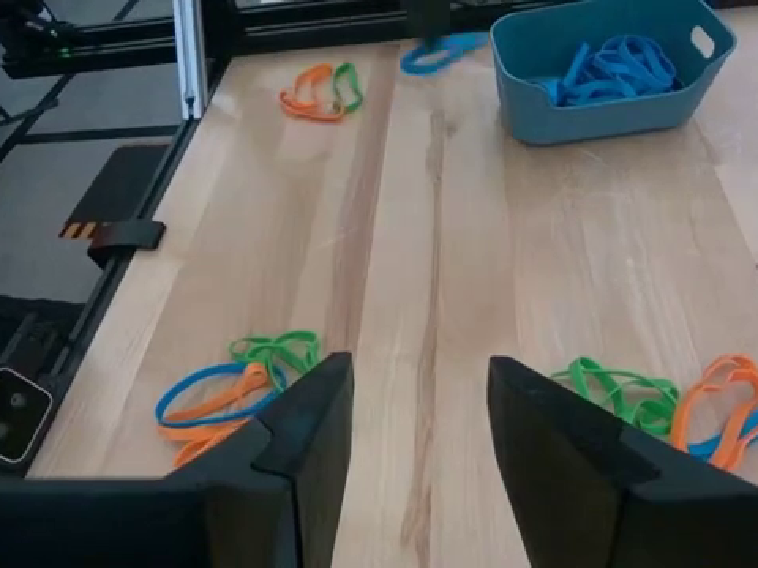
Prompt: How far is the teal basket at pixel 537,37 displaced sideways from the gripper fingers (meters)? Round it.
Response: 0.12 meters right or so.

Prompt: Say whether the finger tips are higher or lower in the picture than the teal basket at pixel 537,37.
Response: In the picture, the finger tips appear lower than the teal basket at pixel 537,37.

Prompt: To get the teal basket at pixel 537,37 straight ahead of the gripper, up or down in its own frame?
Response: Go up.

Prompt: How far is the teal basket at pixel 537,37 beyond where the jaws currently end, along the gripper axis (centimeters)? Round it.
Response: Approx. 36 centimeters.

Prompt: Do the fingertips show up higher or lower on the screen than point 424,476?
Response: The fingertips are higher in the photo.

